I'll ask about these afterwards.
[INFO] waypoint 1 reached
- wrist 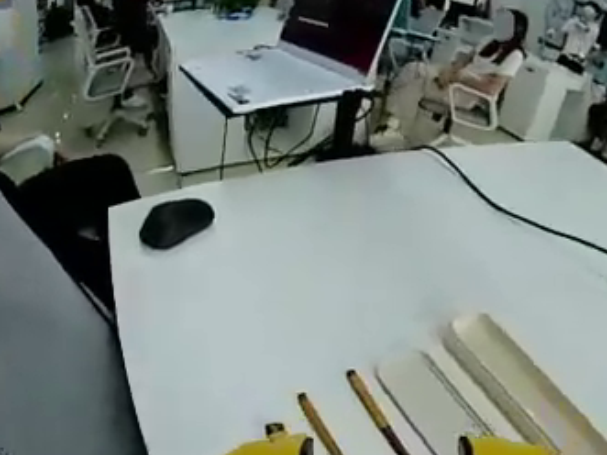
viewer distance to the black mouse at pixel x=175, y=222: 0.456 m
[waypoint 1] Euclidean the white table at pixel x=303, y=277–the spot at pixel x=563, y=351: 0.301 m
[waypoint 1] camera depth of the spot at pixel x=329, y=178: 0.606 m
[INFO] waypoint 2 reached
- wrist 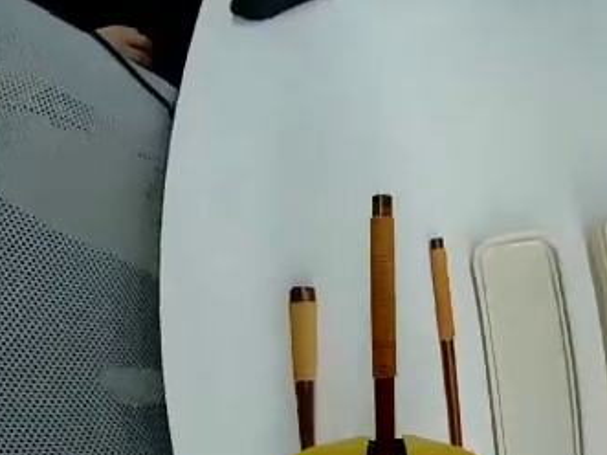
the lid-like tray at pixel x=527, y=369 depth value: 0.184 m
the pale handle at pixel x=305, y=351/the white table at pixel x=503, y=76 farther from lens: The white table
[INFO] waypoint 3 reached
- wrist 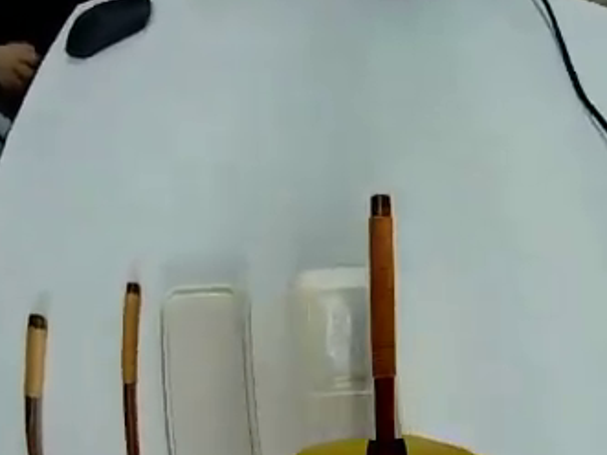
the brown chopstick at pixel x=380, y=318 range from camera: 0.121 m
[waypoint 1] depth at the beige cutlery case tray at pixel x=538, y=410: 0.267 m
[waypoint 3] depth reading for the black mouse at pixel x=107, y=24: 0.316 m
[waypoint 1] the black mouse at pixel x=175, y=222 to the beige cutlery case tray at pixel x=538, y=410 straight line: 0.439 m
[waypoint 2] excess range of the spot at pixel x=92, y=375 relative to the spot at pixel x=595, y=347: 0.039 m
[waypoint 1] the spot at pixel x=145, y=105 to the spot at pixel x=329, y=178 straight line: 2.787 m
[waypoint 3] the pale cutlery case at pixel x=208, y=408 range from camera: 0.196 m
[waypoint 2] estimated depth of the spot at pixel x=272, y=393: 0.216 m
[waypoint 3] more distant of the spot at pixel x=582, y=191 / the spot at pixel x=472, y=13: The spot at pixel x=472, y=13
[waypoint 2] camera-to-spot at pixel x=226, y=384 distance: 0.225 m
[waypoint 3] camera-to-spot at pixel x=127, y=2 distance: 0.323 m
